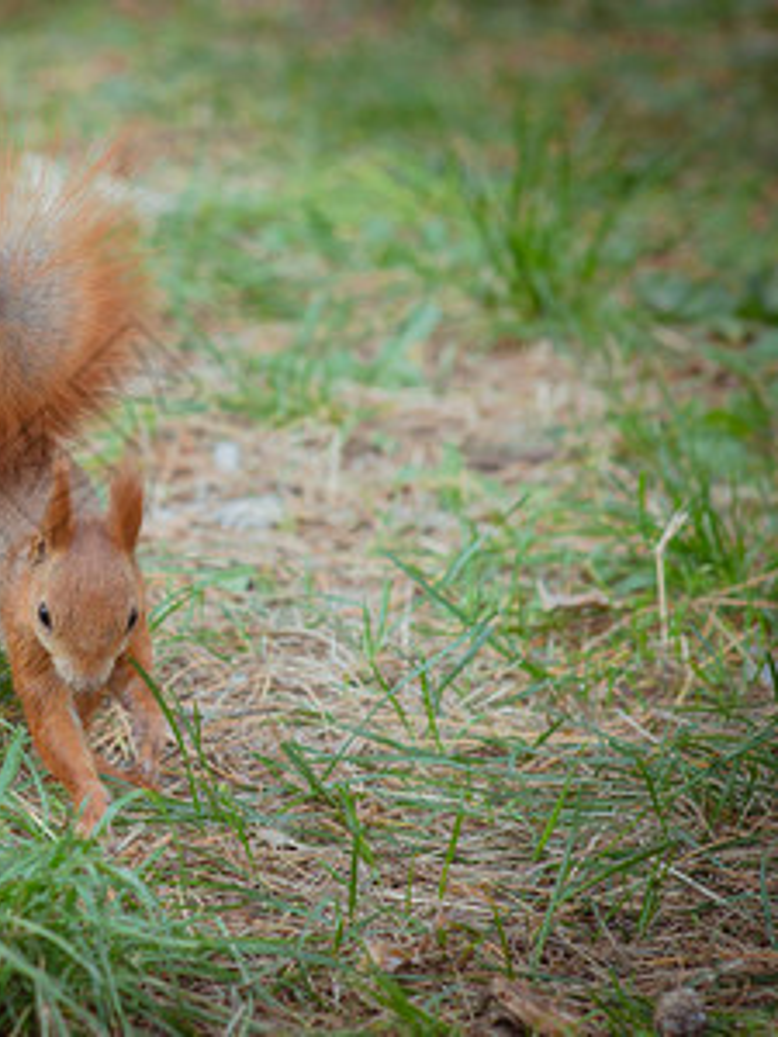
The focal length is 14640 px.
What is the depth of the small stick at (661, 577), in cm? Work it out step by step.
Endpoints: (683, 510), (660, 642)
Actual size ≈ 3.7 cm
Apparent size = √((683 − 660)² + (642 − 510)²) = 134 px
Distance from the camera = focal length × actual size ÷ apparent size = 14640 × 3.7 ÷ 134 = 404.2 cm
